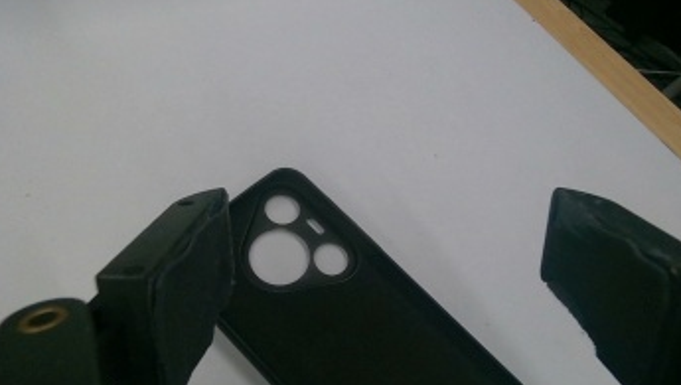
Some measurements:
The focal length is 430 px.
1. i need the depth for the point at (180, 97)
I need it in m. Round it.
Estimated at 0.24 m.
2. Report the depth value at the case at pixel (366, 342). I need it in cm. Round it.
I'd estimate 20 cm.
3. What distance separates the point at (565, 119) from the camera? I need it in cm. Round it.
About 31 cm from the camera.
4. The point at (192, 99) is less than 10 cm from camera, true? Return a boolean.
false
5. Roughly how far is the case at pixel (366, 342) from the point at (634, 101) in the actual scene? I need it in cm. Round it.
Around 34 cm.
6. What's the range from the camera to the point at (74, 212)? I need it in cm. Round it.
It's 20 cm away.
